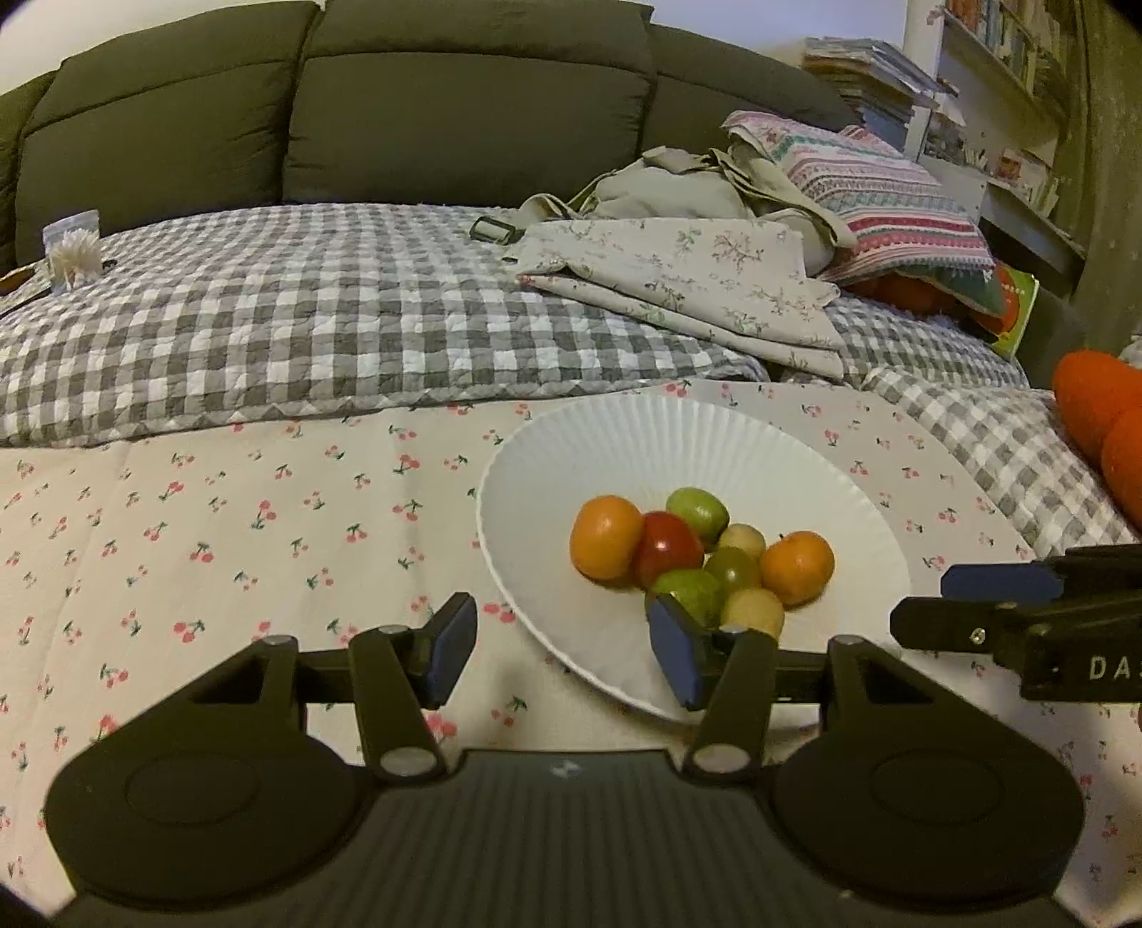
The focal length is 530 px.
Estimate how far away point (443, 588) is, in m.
0.236
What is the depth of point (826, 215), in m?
0.507
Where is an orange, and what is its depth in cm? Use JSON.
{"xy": [608, 523], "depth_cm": 22.1}
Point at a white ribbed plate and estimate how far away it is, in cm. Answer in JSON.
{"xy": [636, 446], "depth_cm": 30.1}
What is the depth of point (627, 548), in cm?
22.4
